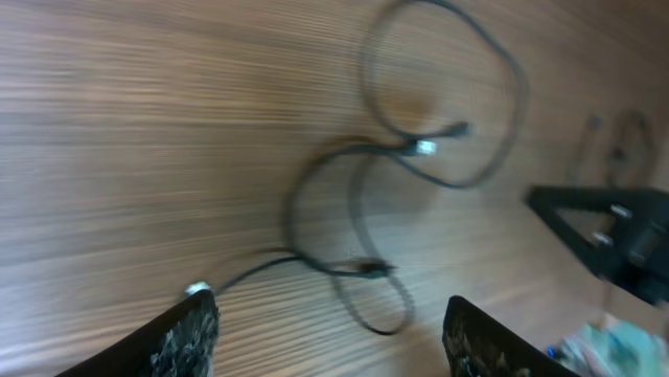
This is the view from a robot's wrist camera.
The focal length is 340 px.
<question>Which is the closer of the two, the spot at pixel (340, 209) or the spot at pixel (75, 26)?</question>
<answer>the spot at pixel (75, 26)</answer>
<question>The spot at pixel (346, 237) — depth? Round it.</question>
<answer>12 inches</answer>
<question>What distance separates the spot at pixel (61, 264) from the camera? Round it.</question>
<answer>8 inches</answer>
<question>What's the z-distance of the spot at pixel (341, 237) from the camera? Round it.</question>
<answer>12 inches</answer>
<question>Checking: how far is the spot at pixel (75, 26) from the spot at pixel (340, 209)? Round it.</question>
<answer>8 inches</answer>
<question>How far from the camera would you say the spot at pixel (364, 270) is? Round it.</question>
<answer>13 inches</answer>
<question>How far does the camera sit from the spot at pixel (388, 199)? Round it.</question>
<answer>13 inches</answer>
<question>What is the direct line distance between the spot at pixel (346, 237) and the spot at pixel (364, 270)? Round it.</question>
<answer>2 inches</answer>
